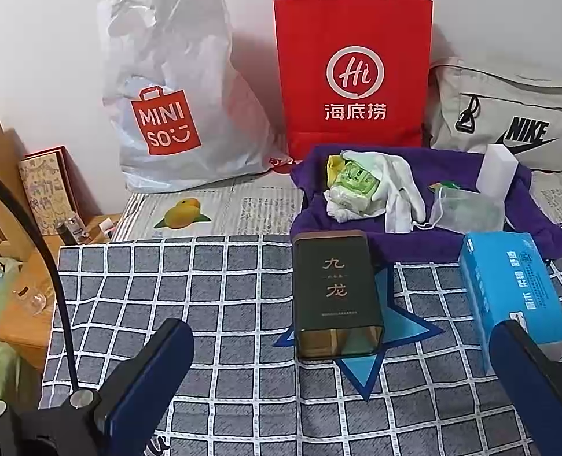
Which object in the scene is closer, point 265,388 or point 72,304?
point 265,388

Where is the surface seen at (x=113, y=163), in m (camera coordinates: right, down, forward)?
(-0.401, -0.146, 0.768)

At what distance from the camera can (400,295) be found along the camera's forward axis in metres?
0.378

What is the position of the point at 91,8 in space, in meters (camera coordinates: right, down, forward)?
(-0.393, -0.416, 0.528)

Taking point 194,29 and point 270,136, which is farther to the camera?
point 270,136

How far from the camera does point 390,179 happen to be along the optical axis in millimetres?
412

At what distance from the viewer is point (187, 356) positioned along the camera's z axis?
0.107 metres

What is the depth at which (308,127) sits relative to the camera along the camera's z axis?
0.560 m

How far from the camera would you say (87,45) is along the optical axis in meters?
0.579

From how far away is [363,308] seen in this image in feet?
1.006

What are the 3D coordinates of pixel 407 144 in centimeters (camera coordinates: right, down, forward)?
(20.7, -14.0, 55.1)

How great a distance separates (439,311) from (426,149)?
0.289 meters

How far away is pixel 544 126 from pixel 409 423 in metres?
0.537

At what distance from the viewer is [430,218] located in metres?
0.455

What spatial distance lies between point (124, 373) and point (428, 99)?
60.8 centimetres

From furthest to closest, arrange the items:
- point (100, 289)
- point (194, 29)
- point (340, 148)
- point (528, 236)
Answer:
1. point (340, 148)
2. point (100, 289)
3. point (194, 29)
4. point (528, 236)

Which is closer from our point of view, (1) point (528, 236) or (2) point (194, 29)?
(1) point (528, 236)

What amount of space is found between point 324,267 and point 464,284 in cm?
17.7

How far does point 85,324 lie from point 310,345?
0.920 ft

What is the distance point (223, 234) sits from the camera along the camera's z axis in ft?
1.583

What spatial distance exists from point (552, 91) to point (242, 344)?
2.126 feet

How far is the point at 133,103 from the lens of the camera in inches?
17.47

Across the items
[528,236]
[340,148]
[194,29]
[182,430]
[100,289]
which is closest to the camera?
[182,430]
